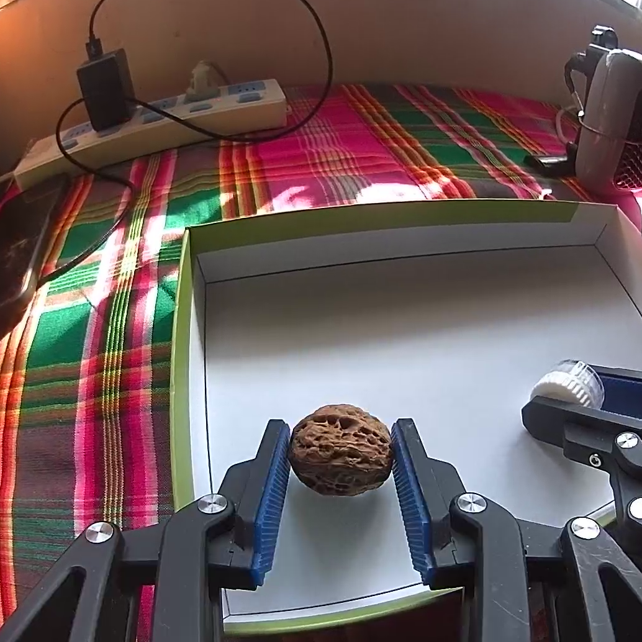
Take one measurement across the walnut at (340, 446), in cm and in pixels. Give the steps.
Physical size ≈ 2.7 cm
Opposite edges: (340, 404), (340, 495)
Size in the image = 495 − 404 = 91 px
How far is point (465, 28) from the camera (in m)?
0.328
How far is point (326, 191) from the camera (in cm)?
22.1
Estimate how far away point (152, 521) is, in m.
0.112
